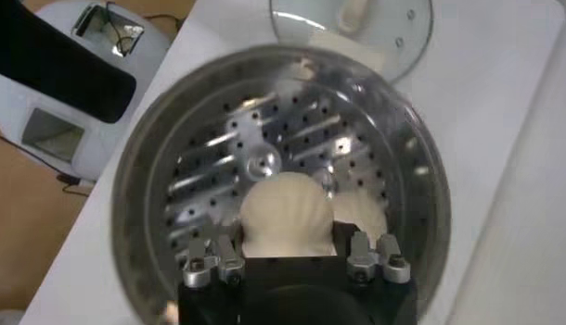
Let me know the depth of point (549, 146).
21.1 in

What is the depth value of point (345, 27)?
19.5 in

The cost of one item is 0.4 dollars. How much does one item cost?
One item costs 0.4 dollars.

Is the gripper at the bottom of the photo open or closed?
Partly open, around something

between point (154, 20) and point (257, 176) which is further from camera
point (154, 20)

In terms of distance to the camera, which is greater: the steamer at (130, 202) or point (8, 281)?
point (8, 281)

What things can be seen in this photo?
There is a metal steamer, pale bun-like food, a clear lid, a white table and a black gripper.

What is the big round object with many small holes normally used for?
Steaming food

